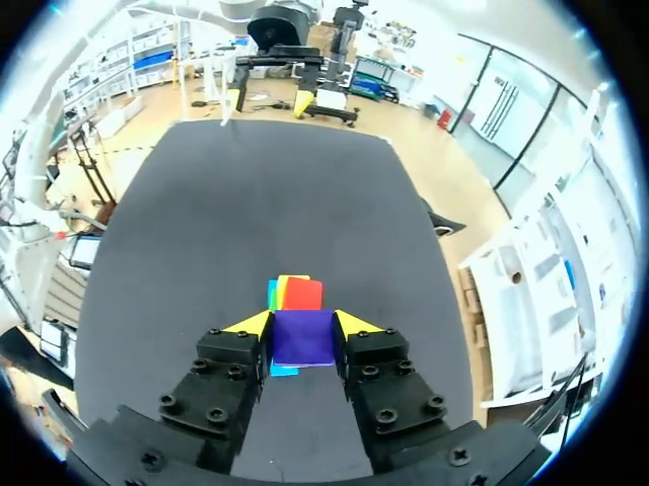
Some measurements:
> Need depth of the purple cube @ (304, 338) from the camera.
0.100 m
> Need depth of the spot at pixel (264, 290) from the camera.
0.282 m
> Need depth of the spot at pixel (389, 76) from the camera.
3.157 m
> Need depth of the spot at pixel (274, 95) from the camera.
2.623 m
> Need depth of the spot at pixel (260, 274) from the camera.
0.294 m
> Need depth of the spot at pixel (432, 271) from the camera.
0.350 m
